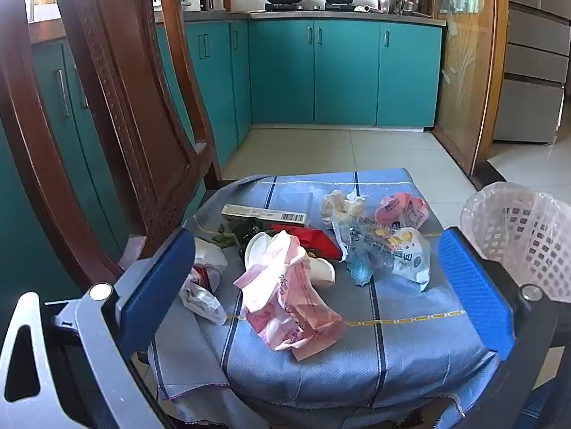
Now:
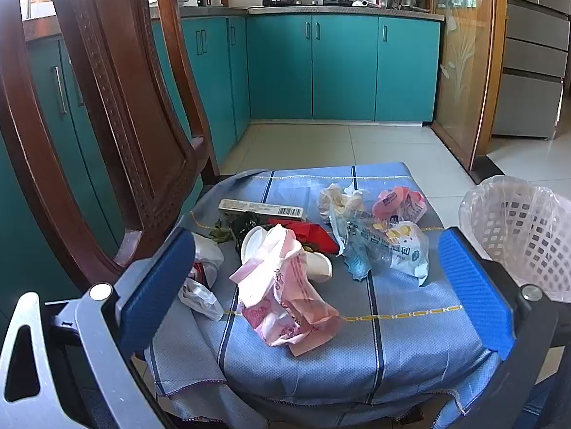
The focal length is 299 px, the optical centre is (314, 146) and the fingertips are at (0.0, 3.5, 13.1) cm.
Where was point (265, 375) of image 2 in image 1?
[268, 379]
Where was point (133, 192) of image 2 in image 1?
[137, 196]
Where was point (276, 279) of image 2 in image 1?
[280, 285]
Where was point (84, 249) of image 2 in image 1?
[86, 250]
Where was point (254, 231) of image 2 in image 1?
[258, 237]
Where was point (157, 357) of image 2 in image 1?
[161, 361]
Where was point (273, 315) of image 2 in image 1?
[277, 319]
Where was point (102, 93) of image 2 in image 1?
[106, 96]
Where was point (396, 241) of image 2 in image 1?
[398, 247]
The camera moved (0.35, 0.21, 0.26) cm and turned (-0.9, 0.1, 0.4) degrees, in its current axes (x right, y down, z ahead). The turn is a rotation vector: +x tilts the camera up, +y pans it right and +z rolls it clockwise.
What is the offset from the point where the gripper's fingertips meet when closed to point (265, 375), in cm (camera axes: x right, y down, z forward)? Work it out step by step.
Match in image 1: (268, 379)
Lens distortion: too large to triangulate
Estimated depth ≈ 23.1 cm
Right of the camera ≈ -4.9 cm
Down from the camera ≈ 22.8 cm
From the fingertips = (right, down, depth) - fingertips = (-4.9, 22.8, 23.1) - (0.0, 3.5, 13.1) = (-4.9, 19.3, 10.0) cm
Would closing now pinch that exact spot? no
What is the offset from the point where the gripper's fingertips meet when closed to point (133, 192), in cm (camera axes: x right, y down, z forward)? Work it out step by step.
Match in image 1: (137, 196)
Lens distortion: too large to triangulate
Estimated depth ≈ 28.3 cm
Right of the camera ≈ -20.1 cm
Down from the camera ≈ 5.0 cm
From the fingertips = (right, down, depth) - fingertips = (-20.1, 5.0, 28.3) - (0.0, 3.5, 13.1) = (-20.1, 1.5, 15.2) cm
Would closing now pinch that exact spot? no
